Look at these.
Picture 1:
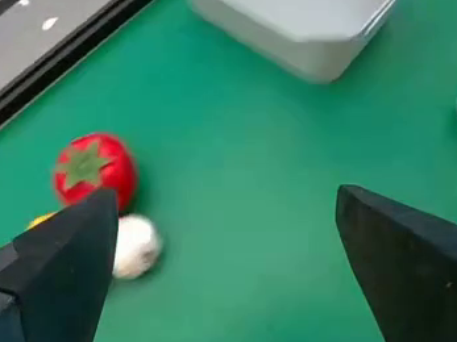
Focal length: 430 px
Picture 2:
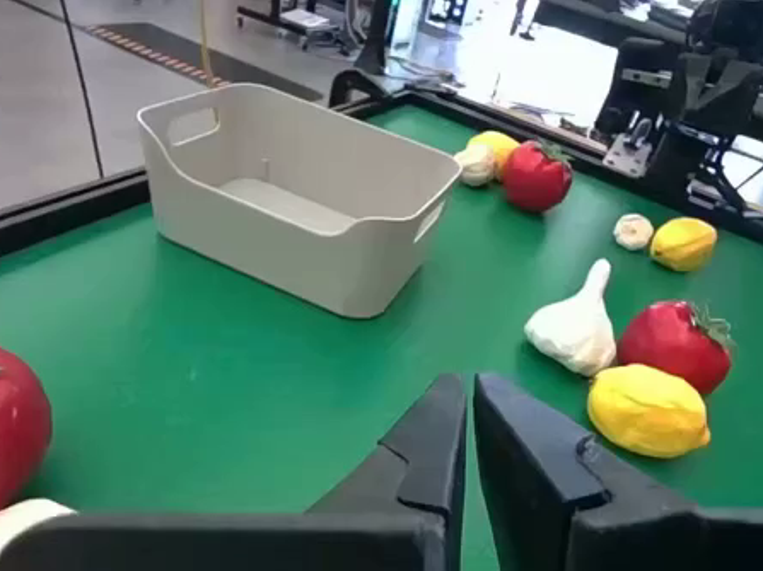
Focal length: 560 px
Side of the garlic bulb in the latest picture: right.
